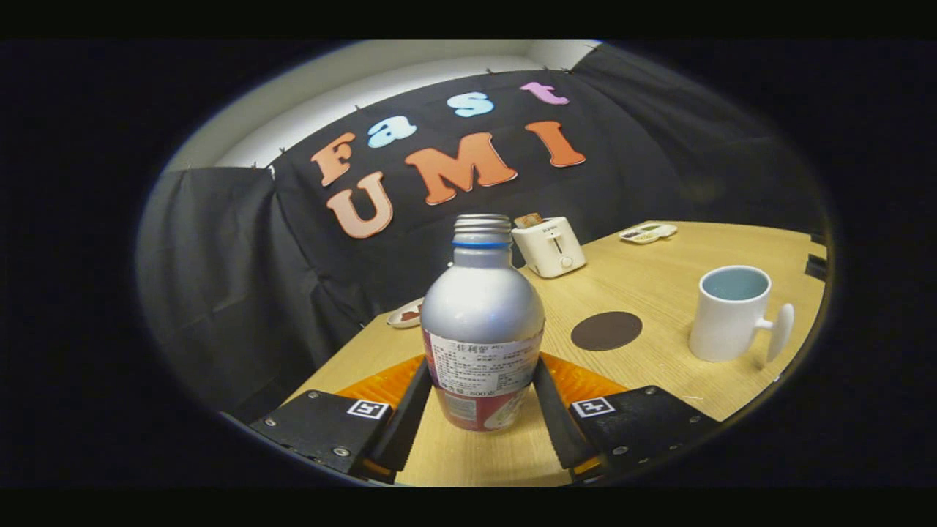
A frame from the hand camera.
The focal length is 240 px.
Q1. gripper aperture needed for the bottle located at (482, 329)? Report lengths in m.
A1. around 0.058 m

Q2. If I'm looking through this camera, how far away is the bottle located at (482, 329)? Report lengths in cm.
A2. around 9.6 cm

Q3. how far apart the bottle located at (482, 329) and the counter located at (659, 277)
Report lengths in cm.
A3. around 38.1 cm

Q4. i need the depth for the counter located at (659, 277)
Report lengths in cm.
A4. around 31.7 cm

